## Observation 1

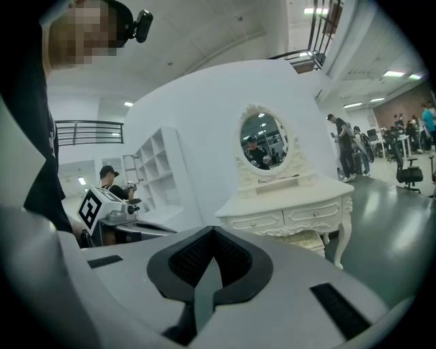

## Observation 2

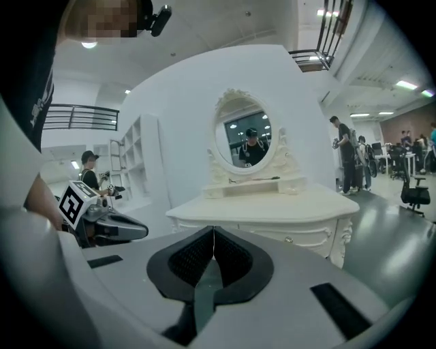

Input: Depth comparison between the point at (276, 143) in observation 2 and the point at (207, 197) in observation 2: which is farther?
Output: That's the point at (207, 197) in observation 2.
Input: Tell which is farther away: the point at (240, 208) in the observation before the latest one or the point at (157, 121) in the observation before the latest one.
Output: The point at (157, 121) in the observation before the latest one, I'd say.
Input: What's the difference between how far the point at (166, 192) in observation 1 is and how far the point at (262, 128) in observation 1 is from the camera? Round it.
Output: It's 70cm deeper.
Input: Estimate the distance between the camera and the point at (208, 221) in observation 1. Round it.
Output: Maybe 132cm.
